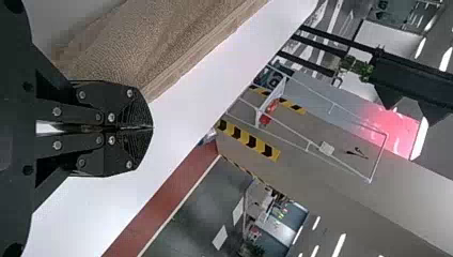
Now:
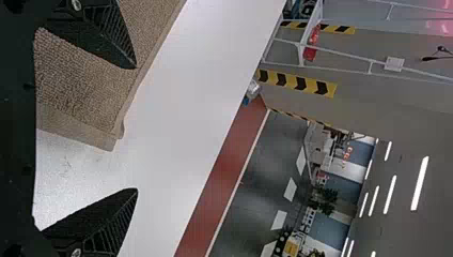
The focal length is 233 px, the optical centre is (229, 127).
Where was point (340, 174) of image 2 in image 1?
[272, 233]
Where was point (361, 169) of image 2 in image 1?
[291, 233]
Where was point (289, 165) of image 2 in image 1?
[225, 213]
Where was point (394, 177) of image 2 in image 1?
[317, 247]
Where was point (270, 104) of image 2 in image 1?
[222, 151]
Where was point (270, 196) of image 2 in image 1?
[199, 239]
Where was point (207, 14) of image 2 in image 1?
[179, 102]
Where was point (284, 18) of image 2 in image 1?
[254, 83]
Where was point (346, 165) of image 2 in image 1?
[279, 226]
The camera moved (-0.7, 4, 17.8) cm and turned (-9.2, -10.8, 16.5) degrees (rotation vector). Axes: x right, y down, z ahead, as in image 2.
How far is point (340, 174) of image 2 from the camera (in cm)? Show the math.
Same point in image 1: (272, 233)
Lens distortion: small
Without the rotation = (272, 233) rotated by (9.2, 10.8, -16.5) degrees = (339, 174)
Parallax in x = 339 − 340 = -1 px, too small to triangulate
Depth by eye ≈ 1258.5 cm
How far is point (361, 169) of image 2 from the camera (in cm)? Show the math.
Same point in image 1: (291, 233)
Lens distortion: small
Without the rotation = (291, 233) rotated by (9.2, 10.8, -16.5) degrees = (360, 169)
Parallax in x = 360 − 361 = -1 px, too small to triangulate
Depth by eye ≈ 1223.5 cm
